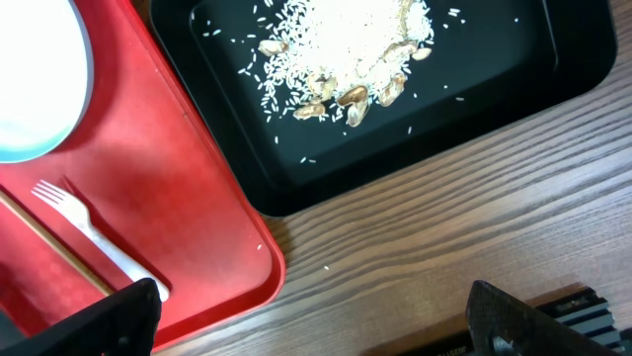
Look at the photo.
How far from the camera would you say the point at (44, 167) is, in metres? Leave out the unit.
0.297
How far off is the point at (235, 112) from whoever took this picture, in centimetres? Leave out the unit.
26.9
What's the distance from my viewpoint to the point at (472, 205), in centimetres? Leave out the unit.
28.2
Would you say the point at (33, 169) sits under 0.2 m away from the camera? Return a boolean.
false
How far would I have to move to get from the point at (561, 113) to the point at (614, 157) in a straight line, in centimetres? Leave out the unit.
6.1
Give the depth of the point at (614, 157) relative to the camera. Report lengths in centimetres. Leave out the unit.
26.2
